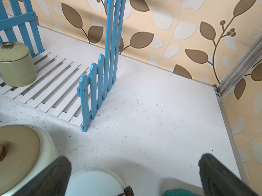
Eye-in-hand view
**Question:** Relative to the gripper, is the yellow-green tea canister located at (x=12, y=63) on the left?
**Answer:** Yes

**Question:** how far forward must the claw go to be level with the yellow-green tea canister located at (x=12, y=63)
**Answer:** Approx. 24.9 cm.

